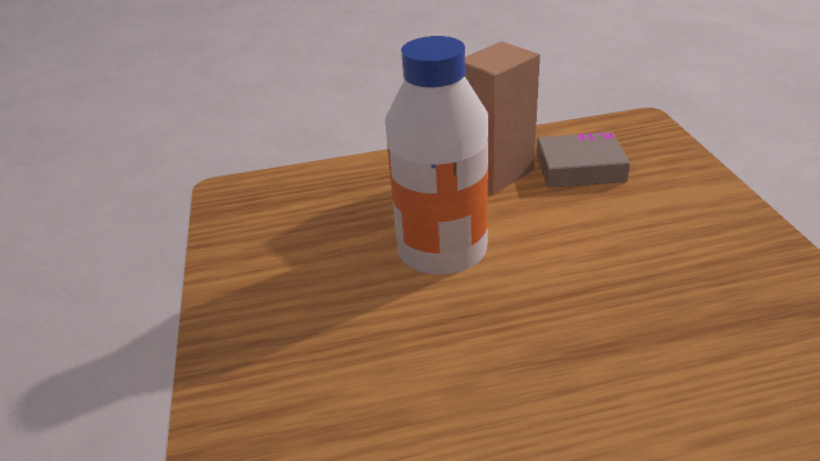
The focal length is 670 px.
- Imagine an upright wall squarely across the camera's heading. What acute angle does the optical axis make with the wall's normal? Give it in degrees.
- 37 degrees
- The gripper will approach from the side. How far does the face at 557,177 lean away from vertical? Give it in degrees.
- 0 degrees
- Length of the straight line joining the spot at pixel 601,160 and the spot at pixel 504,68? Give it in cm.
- 9.1 centimetres
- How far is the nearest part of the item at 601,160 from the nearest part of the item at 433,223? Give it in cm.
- 6.0 centimetres
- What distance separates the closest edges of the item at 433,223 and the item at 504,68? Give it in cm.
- 3.2 centimetres
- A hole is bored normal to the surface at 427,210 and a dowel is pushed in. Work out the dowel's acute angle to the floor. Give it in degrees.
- 0 degrees
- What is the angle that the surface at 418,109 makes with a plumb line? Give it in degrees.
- 29 degrees
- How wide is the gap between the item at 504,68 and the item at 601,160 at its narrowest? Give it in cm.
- 0.5 centimetres
